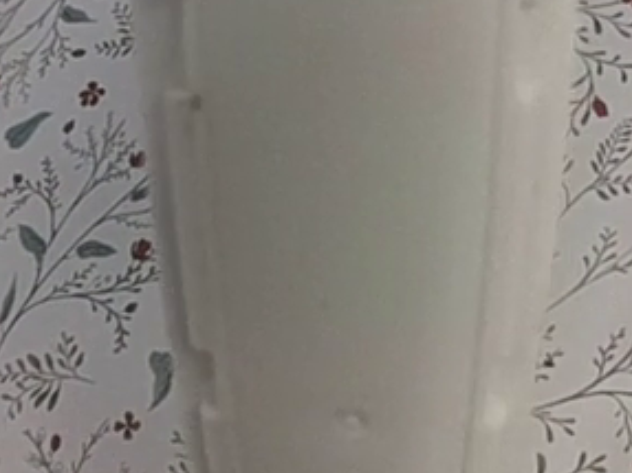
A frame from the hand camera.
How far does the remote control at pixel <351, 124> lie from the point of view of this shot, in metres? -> 0.049
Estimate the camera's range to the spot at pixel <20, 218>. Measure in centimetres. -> 39.1
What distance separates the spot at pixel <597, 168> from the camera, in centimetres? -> 33.4
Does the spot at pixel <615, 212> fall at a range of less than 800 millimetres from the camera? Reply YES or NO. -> YES
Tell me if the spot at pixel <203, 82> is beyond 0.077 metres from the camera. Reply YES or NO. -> NO
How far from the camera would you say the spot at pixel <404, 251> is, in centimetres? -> 5.2
